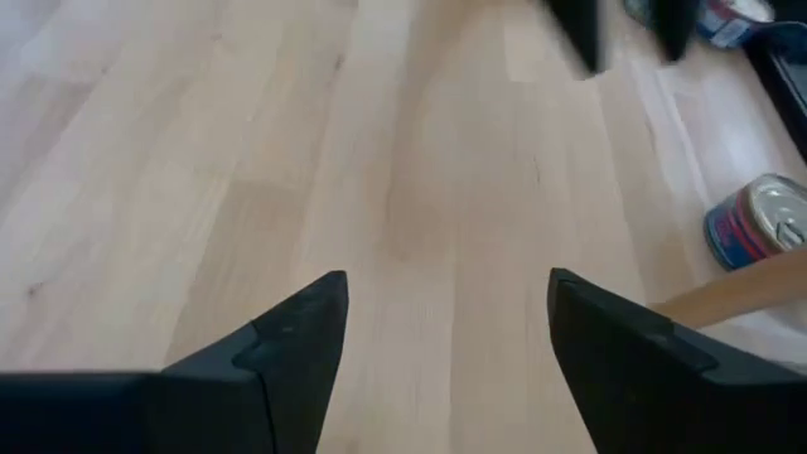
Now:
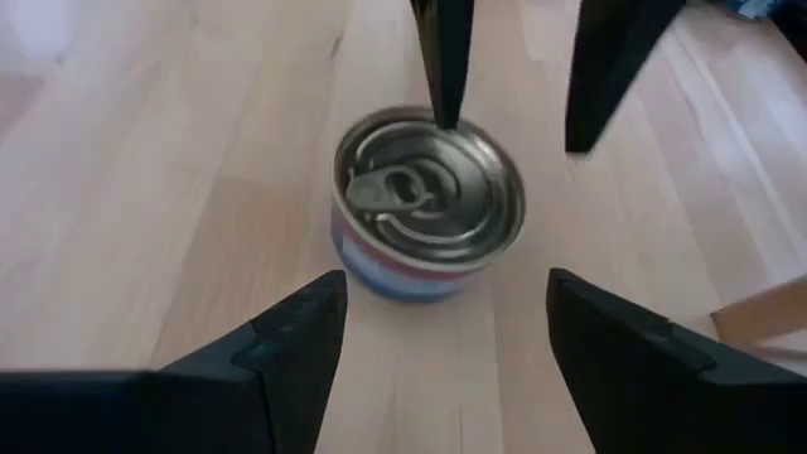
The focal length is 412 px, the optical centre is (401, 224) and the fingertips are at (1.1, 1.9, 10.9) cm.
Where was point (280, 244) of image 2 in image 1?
[282, 238]
